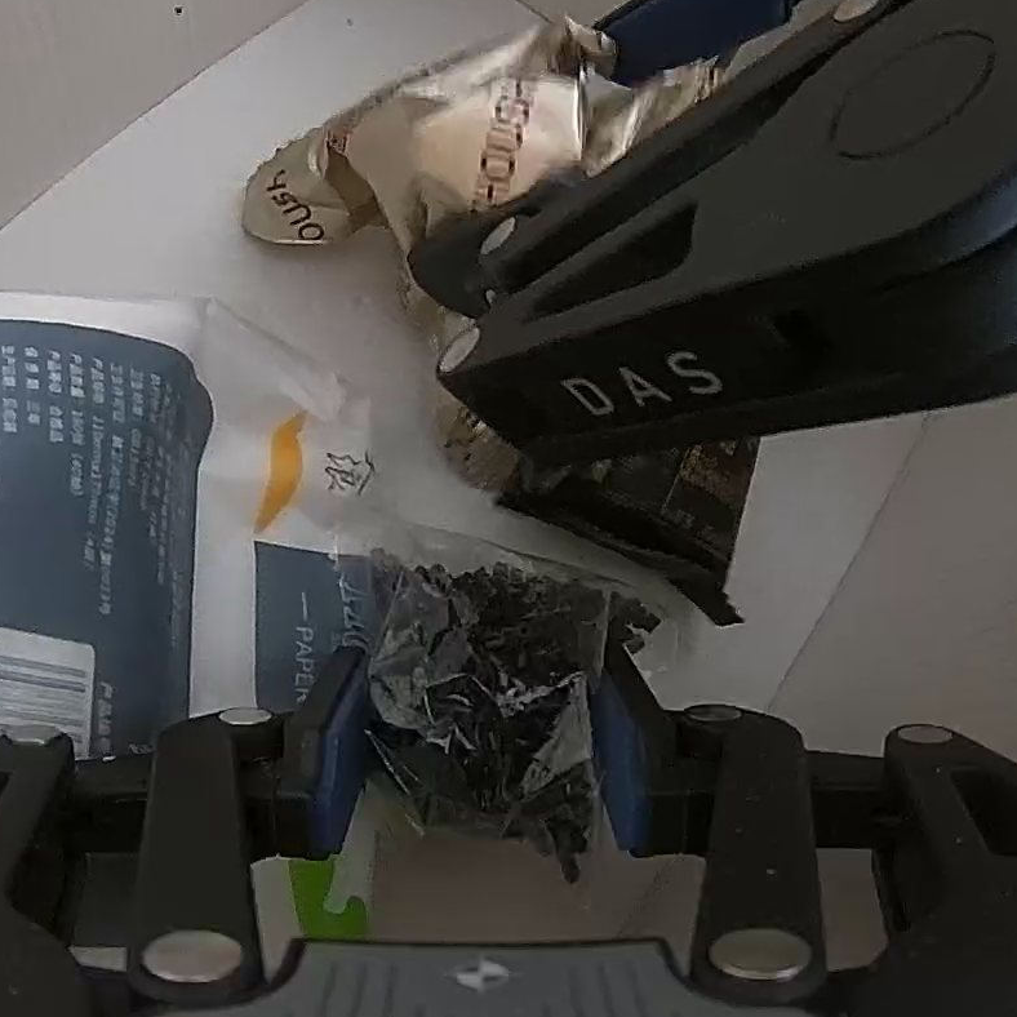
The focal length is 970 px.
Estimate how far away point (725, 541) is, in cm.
19.2
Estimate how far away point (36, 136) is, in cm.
18.3
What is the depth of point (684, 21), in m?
0.16
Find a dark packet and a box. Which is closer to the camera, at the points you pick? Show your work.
Dark packet: pixel (670, 509), depth ≈ 19.1 cm
Box: pixel (10, 43), depth ≈ 15.8 cm
Compare the depths: 15.8 < 19.1
Closer to the camera: box
